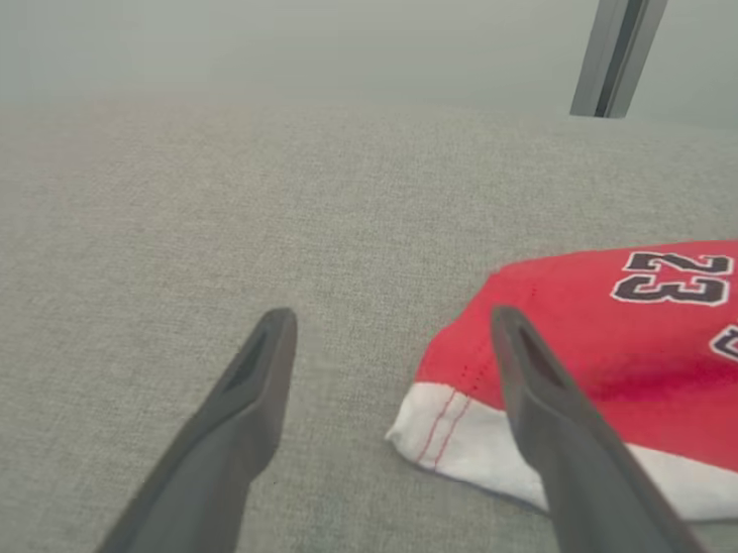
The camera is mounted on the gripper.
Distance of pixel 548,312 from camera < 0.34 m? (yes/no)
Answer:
Yes.
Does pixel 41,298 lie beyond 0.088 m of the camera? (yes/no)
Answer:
Yes.
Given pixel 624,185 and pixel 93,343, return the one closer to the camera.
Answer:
Looking at pixel 624,185 and pixel 93,343, what sits nearer the lens is pixel 93,343.
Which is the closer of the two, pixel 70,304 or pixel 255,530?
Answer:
Of pixel 70,304 and pixel 255,530, the camera is closer to pixel 255,530.
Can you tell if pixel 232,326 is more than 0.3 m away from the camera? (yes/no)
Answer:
No.
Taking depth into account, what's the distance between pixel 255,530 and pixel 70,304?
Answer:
The distance from pixel 255,530 to pixel 70,304 is 0.121 m.
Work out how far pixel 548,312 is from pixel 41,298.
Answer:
The straight-line distance between pixel 548,312 and pixel 41,298 is 0.191 m.
